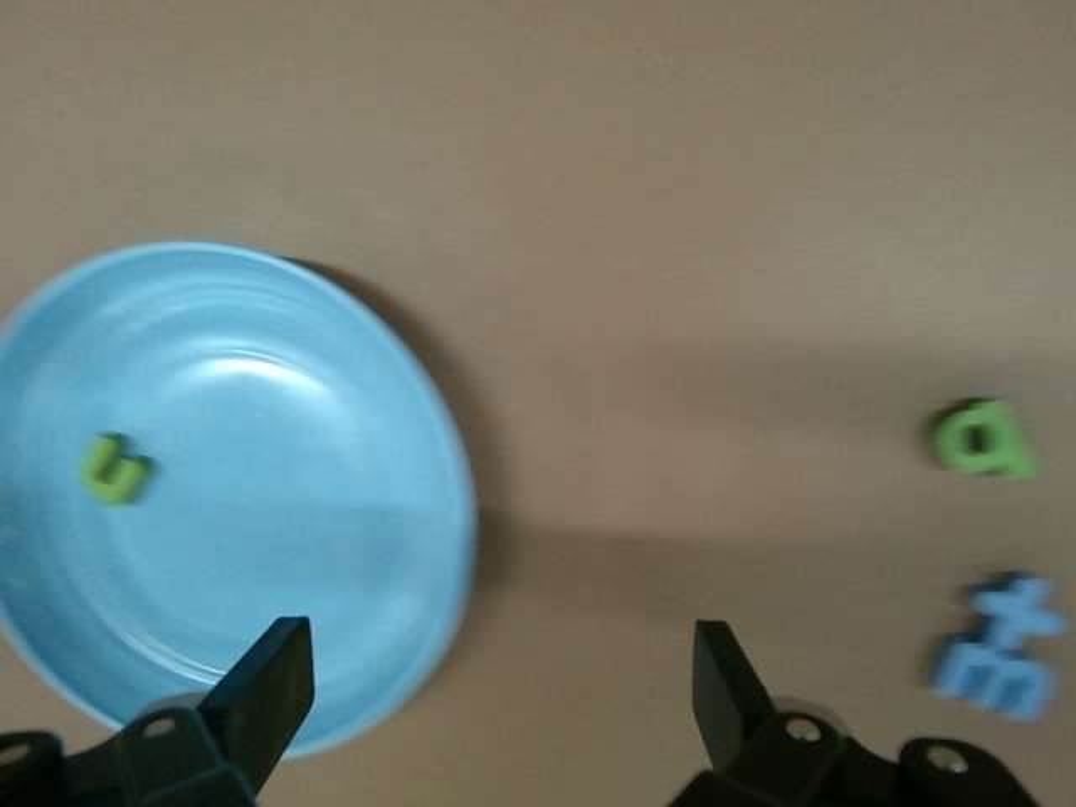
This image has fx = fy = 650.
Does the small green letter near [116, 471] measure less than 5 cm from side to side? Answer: yep
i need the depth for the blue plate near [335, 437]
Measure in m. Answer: around 0.254 m
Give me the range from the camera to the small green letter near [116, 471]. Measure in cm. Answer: around 26.1 cm
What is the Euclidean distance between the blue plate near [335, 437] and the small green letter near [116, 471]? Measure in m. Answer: around 0.092 m
